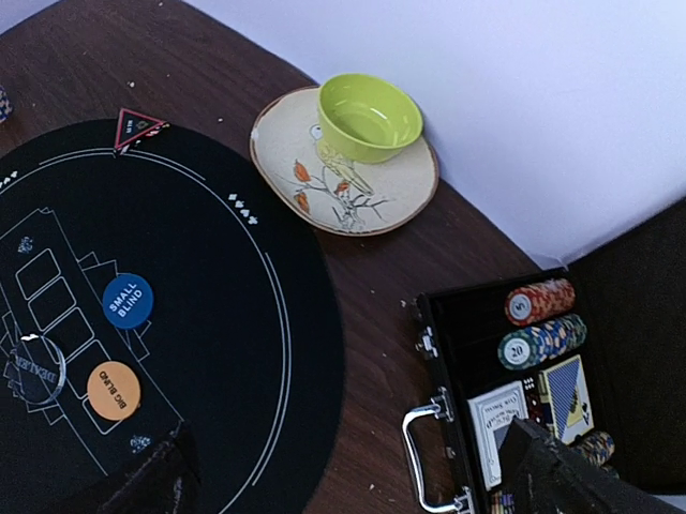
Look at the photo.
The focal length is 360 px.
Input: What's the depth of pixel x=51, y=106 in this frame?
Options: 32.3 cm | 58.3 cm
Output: 32.3 cm
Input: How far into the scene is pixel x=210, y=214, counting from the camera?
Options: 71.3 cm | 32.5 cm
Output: 32.5 cm
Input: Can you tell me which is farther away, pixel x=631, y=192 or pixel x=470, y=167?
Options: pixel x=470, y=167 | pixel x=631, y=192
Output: pixel x=470, y=167
